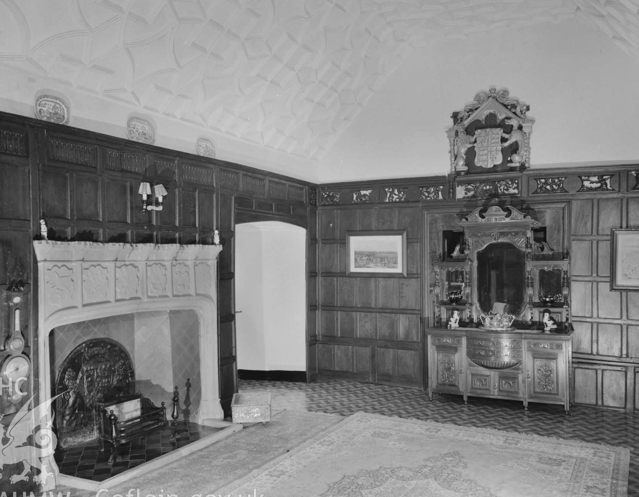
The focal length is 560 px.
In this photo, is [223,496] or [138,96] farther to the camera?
[138,96]

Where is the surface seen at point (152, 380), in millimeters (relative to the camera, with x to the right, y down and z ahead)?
(-2082, 1648, 7039)

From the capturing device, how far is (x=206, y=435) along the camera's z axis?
6584 millimetres

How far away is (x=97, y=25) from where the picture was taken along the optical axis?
5.11m

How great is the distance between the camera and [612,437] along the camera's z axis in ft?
22.0

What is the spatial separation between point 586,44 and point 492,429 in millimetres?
5567

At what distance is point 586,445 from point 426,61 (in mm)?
6134

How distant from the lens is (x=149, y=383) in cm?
701

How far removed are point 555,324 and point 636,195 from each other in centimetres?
214

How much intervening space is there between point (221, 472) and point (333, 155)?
6.04m

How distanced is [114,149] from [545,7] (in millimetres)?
5981

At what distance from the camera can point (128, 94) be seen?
604cm

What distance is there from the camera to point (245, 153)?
820 centimetres

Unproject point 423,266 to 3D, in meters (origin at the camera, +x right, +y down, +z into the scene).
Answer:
(1.71, 0.29, 9.30)

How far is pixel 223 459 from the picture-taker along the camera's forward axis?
19.3ft

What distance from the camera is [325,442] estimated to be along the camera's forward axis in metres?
6.41

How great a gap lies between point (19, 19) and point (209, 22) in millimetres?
1883

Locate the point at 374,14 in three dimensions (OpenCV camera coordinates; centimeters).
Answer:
(75, -318, 762)

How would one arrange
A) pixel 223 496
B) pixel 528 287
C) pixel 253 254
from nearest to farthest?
pixel 223 496 < pixel 528 287 < pixel 253 254

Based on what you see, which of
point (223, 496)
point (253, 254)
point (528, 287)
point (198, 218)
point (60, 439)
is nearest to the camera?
point (223, 496)

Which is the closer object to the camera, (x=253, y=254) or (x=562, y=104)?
(x=562, y=104)

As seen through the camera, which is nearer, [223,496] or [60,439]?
[223,496]

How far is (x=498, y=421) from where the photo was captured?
737 cm
